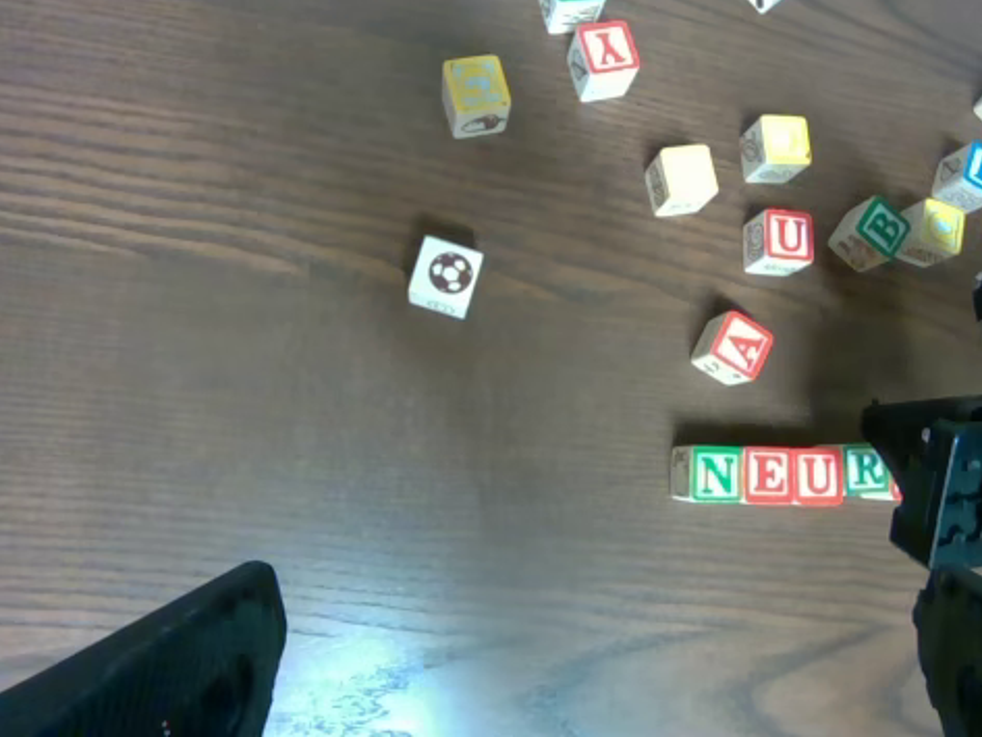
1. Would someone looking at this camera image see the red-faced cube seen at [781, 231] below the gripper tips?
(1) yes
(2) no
2
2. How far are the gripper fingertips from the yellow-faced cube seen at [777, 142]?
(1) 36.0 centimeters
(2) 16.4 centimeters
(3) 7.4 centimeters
1
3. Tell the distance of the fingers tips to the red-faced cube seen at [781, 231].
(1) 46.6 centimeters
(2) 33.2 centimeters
2
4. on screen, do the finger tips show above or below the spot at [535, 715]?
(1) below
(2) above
2
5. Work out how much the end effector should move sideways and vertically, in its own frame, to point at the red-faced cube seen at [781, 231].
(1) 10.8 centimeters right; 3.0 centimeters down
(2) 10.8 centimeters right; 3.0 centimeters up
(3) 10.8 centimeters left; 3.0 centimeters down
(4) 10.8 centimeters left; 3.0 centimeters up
1
